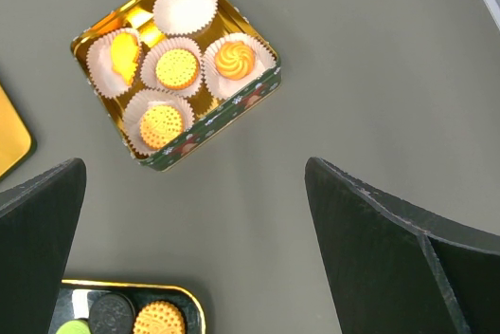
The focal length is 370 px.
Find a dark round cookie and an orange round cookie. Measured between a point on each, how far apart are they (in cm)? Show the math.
Dark round cookie: pixel (112, 312), depth ≈ 34.5 cm
Orange round cookie: pixel (160, 322), depth ≈ 33.6 cm
Difference across the image ≈ 4.7 cm
Depth difference = 34.5 - 33.6 = 0.9 cm
Distance = sqrt(difference across the image^2 + depth difference^2) = sqrt(4.7^2 + 0.9^2) = 4.8 cm
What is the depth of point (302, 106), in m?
0.382
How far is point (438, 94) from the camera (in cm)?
35.5
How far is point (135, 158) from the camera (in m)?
0.354
